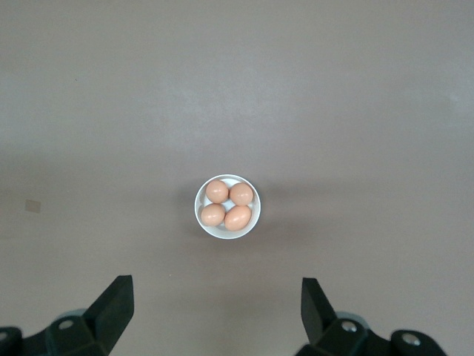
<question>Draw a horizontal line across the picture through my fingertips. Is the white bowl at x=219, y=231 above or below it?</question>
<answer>In the picture, the white bowl at x=219, y=231 is above the fingertips.</answer>
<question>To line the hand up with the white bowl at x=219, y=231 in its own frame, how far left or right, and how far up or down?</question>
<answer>Move 0.9 inches left and 3.2 inches down.</answer>
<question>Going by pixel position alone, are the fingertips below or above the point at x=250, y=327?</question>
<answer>In the photo, the fingertips are above the point at x=250, y=327.</answer>
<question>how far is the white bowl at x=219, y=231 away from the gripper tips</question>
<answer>14.7 inches.</answer>
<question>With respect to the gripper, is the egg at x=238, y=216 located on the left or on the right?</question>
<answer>My answer: right.</answer>
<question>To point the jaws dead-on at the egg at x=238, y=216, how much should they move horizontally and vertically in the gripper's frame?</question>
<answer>Move the gripper 0.5 inches right and 1.9 inches down.</answer>
